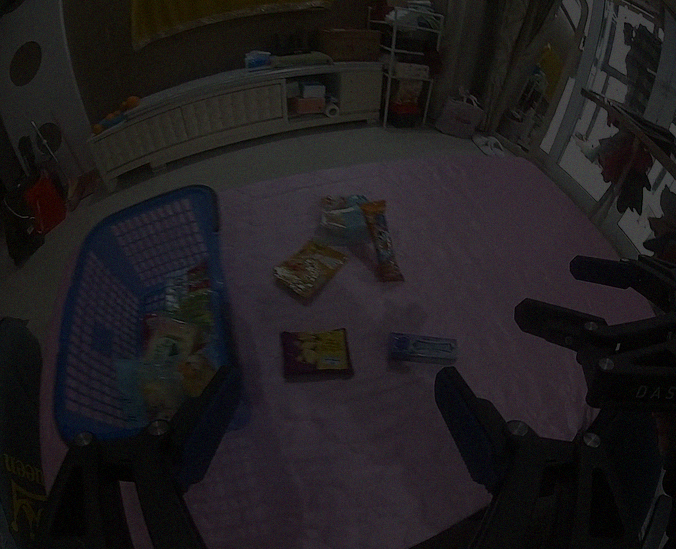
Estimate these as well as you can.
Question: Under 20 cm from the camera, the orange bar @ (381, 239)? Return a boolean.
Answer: false

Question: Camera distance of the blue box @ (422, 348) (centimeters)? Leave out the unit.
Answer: 29.2

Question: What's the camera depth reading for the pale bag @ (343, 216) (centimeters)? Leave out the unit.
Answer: 39.0

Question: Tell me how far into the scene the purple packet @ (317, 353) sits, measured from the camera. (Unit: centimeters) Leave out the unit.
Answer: 29.3

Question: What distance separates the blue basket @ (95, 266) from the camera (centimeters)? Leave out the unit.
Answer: 24.5

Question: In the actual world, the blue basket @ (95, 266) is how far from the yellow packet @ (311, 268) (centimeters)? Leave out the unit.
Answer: 27.1

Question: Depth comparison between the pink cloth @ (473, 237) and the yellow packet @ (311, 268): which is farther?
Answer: pink cloth

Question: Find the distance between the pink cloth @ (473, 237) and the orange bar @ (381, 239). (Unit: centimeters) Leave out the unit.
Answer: 18.0

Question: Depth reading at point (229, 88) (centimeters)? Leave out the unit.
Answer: 116.7

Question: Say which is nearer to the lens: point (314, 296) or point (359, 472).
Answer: point (359, 472)

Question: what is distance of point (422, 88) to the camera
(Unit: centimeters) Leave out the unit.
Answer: 149.8

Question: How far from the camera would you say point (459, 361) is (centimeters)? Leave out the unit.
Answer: 29.8

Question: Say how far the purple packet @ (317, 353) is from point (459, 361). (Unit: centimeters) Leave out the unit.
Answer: 16.1

